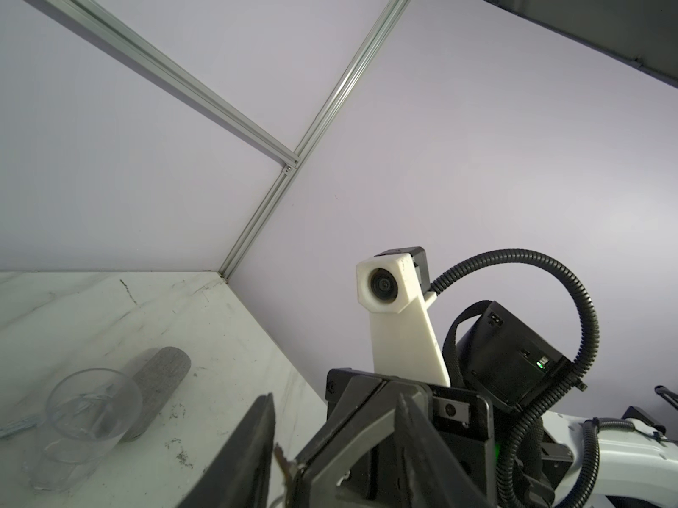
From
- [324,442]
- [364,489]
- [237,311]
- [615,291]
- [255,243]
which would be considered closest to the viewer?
[324,442]

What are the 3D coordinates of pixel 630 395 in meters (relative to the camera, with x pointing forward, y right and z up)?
(0.561, 0.569, -0.258)

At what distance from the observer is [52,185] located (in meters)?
0.44

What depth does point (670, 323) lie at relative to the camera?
54.0 cm

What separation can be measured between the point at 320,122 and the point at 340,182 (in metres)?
0.16

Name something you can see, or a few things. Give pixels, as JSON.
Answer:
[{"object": "clear cup", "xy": [88, 413]}]

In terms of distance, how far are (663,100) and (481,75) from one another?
333 millimetres

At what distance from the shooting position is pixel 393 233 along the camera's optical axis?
28.84 inches

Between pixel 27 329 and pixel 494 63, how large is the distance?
0.98 meters

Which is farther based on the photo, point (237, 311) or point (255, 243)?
point (255, 243)

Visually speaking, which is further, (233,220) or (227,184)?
(233,220)

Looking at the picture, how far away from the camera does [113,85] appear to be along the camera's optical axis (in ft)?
1.38

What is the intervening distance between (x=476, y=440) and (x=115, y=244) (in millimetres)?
686

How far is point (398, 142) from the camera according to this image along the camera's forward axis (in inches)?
28.80

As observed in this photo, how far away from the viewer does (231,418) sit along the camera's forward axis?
0.51 m

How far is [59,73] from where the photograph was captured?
37.2 centimetres

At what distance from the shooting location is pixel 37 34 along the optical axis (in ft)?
1.11

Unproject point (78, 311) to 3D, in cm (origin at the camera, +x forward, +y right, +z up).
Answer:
(47.3, -43.1, -8.9)
